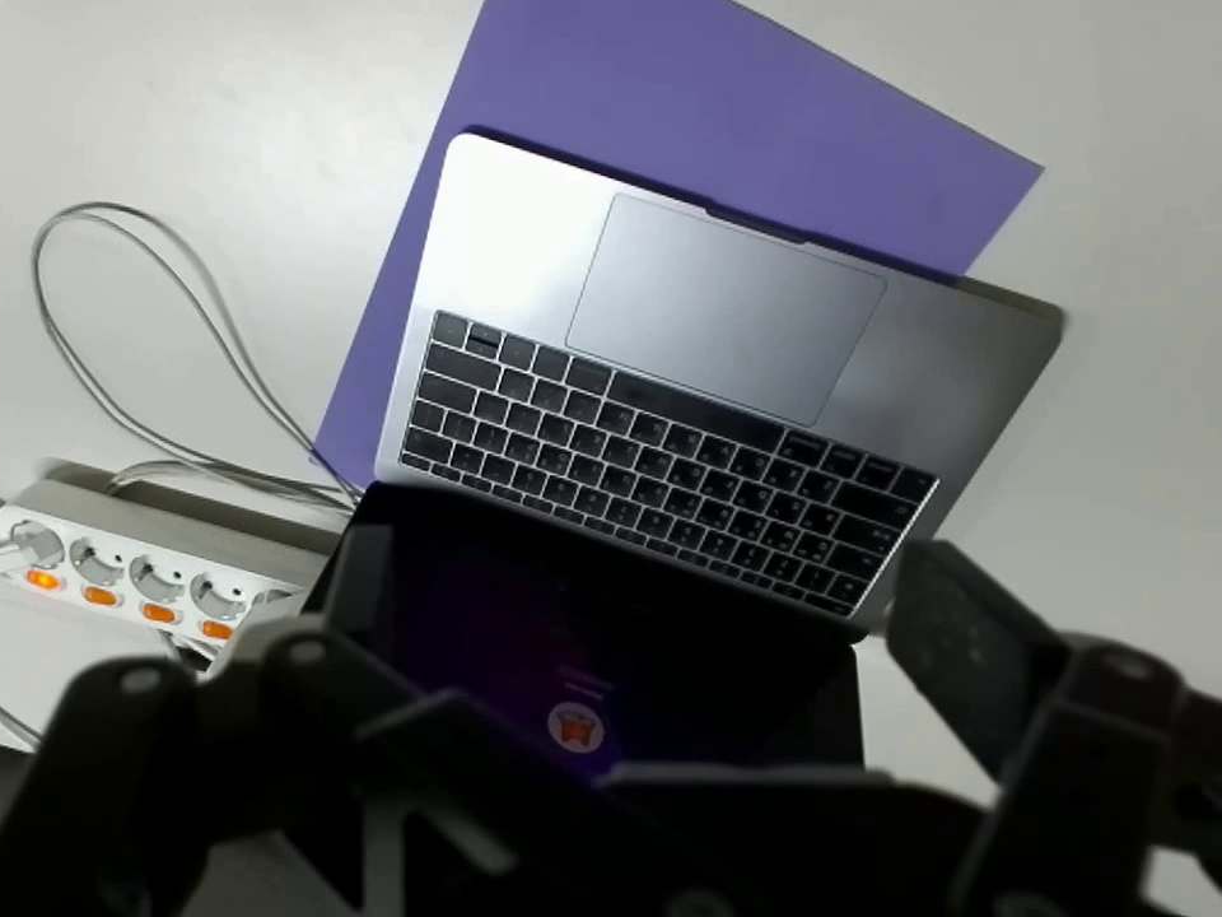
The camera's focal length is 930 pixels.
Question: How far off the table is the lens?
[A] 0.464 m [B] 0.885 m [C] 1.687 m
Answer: A

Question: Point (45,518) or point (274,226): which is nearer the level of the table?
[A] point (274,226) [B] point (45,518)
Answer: A

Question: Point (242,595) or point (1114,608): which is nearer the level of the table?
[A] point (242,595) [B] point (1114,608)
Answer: B

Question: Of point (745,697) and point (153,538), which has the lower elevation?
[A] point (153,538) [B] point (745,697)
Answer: A

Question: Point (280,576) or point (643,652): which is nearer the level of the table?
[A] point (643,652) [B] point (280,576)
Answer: B

